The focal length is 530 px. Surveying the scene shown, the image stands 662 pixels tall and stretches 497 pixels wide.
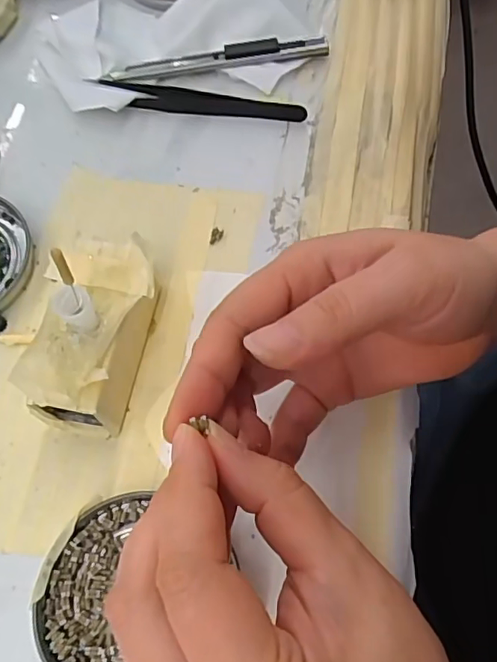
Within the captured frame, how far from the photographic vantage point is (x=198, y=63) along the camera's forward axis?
1.082 ft

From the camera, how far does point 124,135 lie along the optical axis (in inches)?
12.44

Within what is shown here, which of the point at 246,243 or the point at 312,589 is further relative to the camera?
the point at 246,243

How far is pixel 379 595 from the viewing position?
142 mm

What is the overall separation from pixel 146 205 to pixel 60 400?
5.07 inches

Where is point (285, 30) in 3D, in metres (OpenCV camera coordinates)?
(0.023, -0.174, 0.328)

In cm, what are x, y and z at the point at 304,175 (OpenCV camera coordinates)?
(3.1, -8.3, 29.5)

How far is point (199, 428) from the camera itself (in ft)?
0.512

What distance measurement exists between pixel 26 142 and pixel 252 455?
25.4cm

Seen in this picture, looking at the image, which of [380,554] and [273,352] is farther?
[380,554]

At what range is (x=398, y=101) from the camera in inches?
12.04

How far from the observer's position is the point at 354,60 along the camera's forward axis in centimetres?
32.0

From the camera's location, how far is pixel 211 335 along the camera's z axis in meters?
0.177

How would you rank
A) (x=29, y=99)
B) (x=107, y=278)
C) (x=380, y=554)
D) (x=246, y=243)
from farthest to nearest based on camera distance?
1. (x=29, y=99)
2. (x=246, y=243)
3. (x=107, y=278)
4. (x=380, y=554)

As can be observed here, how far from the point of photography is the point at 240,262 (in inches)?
10.82

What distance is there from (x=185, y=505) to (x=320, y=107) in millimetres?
254

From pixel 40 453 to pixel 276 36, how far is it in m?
0.265

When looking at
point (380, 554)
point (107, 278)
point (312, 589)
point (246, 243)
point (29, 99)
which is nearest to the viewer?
point (312, 589)

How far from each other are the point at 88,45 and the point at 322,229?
0.185 meters

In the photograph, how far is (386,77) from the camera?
311 millimetres

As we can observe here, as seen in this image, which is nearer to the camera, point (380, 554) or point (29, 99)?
point (380, 554)

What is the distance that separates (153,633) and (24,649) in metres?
0.118

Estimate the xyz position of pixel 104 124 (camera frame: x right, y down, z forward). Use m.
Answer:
(-0.080, -0.114, 0.318)
